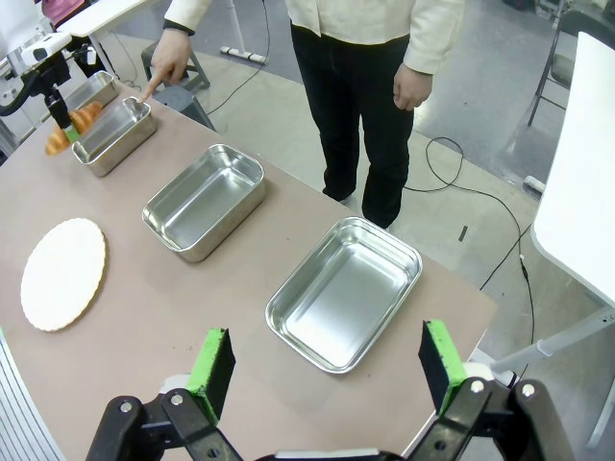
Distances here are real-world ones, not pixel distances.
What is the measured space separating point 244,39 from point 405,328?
277.7cm

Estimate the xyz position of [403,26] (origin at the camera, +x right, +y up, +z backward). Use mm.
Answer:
(201, 447, -623)

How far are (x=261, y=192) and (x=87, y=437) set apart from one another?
0.470 meters

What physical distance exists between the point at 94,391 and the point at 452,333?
20.43 inches

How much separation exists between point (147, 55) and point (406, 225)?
1.785 metres

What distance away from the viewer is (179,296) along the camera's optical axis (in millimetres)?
483

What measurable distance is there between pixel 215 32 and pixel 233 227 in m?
2.950

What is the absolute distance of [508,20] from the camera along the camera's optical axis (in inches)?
96.19

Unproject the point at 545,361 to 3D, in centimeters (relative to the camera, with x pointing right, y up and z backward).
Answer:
(96.1, -50.4, -111.3)

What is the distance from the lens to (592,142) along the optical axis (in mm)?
563

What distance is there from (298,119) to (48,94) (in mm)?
1633

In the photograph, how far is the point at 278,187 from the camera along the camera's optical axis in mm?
562

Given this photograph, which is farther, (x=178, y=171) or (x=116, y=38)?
(x=116, y=38)

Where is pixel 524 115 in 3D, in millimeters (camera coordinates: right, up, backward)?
(1355, 764, -1794)

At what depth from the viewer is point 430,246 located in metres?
1.446

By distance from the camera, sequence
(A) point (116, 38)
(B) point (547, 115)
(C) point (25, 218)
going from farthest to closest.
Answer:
(A) point (116, 38) → (B) point (547, 115) → (C) point (25, 218)

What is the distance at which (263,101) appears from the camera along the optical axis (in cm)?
211.1

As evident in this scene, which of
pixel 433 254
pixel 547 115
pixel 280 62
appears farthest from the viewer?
pixel 280 62

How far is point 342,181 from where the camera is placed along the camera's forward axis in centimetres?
141.6

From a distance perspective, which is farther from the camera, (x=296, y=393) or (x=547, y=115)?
(x=547, y=115)

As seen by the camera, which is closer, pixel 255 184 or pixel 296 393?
pixel 296 393

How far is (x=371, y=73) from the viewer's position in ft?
2.483

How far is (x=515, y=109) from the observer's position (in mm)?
1822
